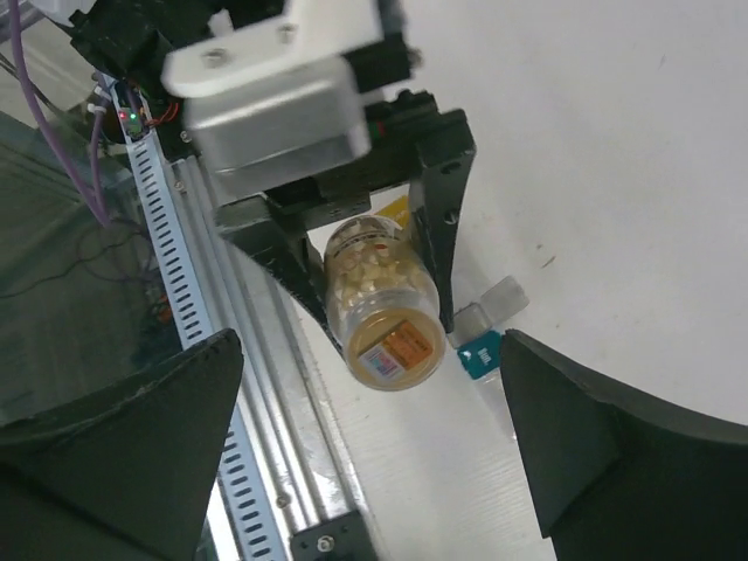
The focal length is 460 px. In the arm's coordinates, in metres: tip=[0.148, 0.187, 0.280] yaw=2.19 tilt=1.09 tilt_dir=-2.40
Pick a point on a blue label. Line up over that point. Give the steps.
Blue label: pixel (479, 355)
Where the gripper would land: (384, 341)
Gap right in the picture ≈ 0.033 m
Gap up in the picture ≈ 0.003 m
Picture right, in the arm's axes = (cos(yaw), sin(yaw)) = (cos(2.19), sin(2.19)) = (-0.580, 0.814)
Picture up, in the arm's axes = (-sin(yaw), cos(yaw)) = (-0.814, -0.580)
Move = gap right × picture right + gap up × picture up = 0.033 × (-0.580, 0.814) + 0.003 × (-0.814, -0.580) = (-0.022, 0.025) m
Goal = tip + move = (0.148, 0.187) + (-0.022, 0.025) = (0.126, 0.212) m
Distance to move = √((-0.022)² + 0.025²) = 0.033 m
Lined up already (within 0.02 m)? 0.033 ≥ 0.02, so no
